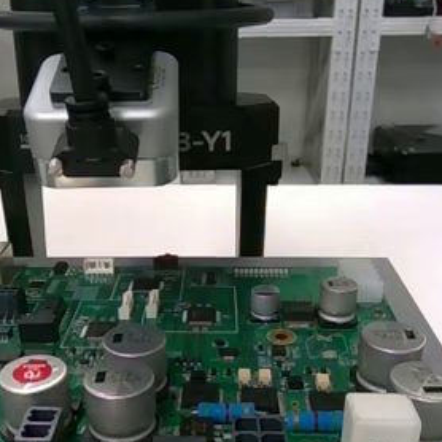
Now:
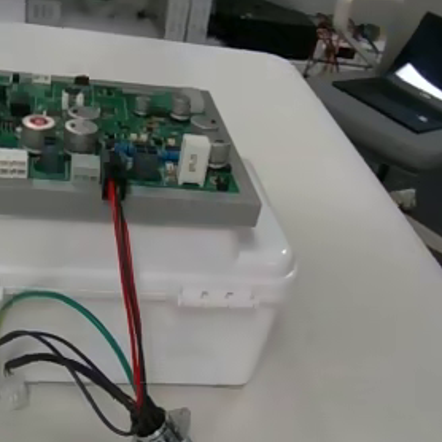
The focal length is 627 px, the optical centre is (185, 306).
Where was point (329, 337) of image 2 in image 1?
out of view
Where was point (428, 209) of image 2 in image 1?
out of view
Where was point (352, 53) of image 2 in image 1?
out of view
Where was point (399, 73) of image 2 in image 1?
out of view
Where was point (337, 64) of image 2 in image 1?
out of view
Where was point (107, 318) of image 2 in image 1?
out of view
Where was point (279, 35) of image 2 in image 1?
out of view
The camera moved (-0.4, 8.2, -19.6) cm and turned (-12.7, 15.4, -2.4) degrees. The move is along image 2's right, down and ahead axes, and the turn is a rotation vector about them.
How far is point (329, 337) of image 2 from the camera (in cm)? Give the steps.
Same point in image 1: out of view, so can't triangulate
Depth by eye ≈ 50.3 cm
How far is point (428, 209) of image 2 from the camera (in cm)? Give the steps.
Same point in image 1: out of view, so can't triangulate
Depth by eye ≈ 222.8 cm
